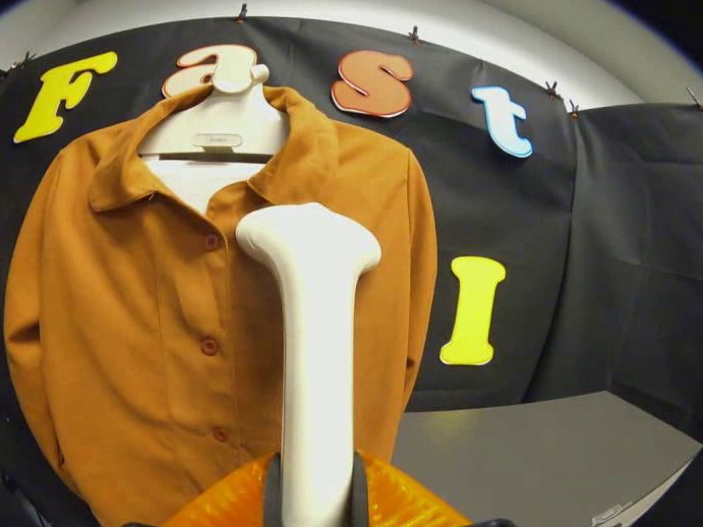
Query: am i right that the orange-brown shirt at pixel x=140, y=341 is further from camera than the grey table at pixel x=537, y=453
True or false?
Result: false
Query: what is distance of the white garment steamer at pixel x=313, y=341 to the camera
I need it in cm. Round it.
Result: ~13 centimeters
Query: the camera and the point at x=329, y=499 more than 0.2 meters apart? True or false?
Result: false
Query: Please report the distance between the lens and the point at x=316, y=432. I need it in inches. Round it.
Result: ~4 inches
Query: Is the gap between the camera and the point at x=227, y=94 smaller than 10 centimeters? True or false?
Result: false
